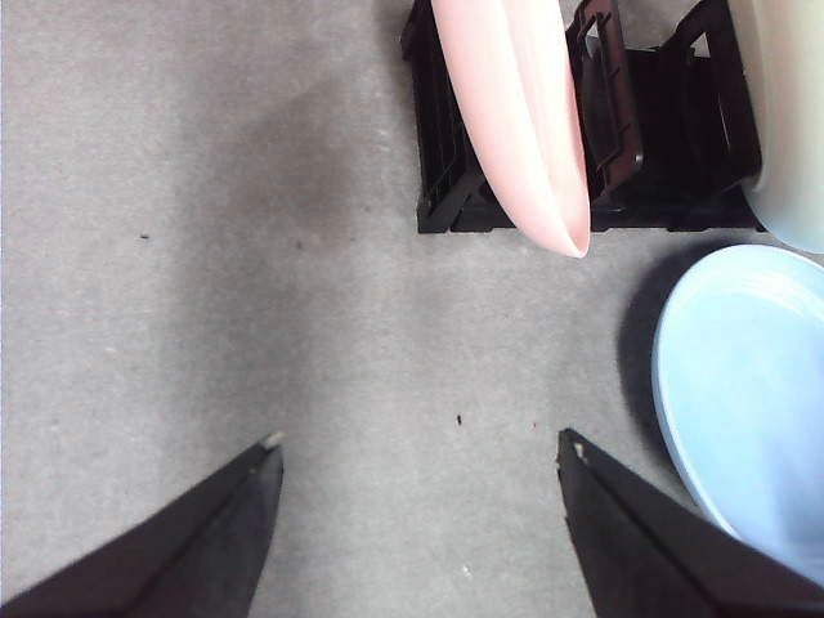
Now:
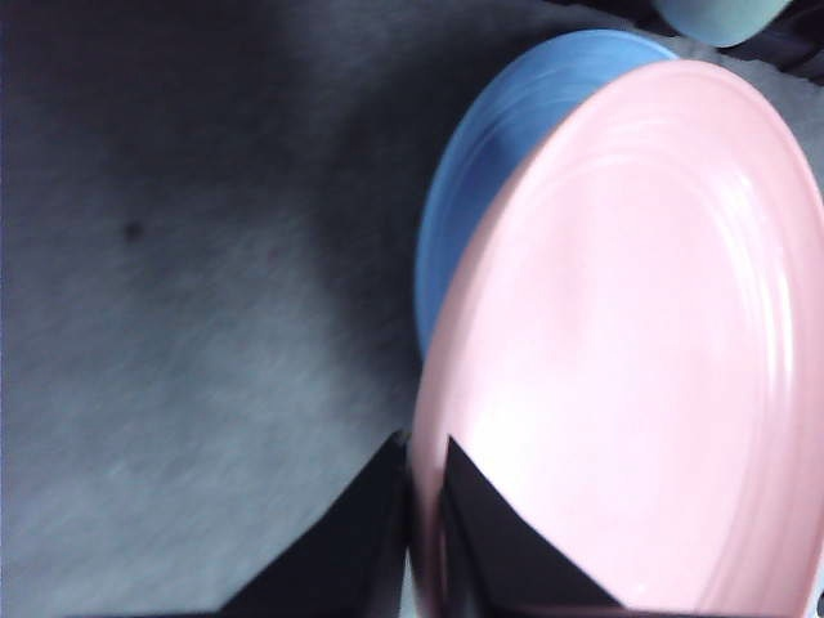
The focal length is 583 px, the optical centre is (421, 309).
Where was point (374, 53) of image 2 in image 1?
[581, 287]
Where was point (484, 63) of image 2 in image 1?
[654, 277]
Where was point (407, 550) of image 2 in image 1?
on the gripper
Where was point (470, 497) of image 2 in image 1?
on the gripper
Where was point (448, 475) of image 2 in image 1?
on the gripper
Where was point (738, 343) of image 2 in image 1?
out of view
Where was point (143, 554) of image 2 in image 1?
out of view
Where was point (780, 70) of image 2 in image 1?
out of view
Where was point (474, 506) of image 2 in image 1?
on the gripper
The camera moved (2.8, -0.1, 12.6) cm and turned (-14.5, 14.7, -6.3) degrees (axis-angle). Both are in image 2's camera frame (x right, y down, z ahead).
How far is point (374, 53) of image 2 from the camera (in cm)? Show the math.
Same point in image 1: (581, 287)
Lens distortion: small
With the camera's turn undone = (581, 287) rotated by (14.5, -14.7, 6.3) degrees = (440, 148)
Shift in y = 148 - 53 = 95 px
Pixels from centre = 148 - 309 = -161 px
Depth = (focal length · move down - pixels from centre · move ahead) / shift = (583 · (-0.1) - (-161) · 12.6) / 95 = (-58.3 - (-2028.6)) / 95 = 1970.3 / 95 = 20.7 cm
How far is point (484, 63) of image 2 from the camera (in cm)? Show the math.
Same point in image 1: (654, 277)
Lens distortion: small
With the camera's turn undone = (654, 277) rotated by (14.5, -14.7, 6.3) degrees = (509, 148)
Shift in y = 148 - 63 = 85 px
Pixels from centre = 148 - 309 = -161 px
Depth = (focal length · move down - pixels from centre · move ahead) / shift = (583 · (-0.1) - (-161) · 12.6) / 85 = (-58.3 - (-2028.6)) / 85 = 1970.3 / 85 = 23.2 cm
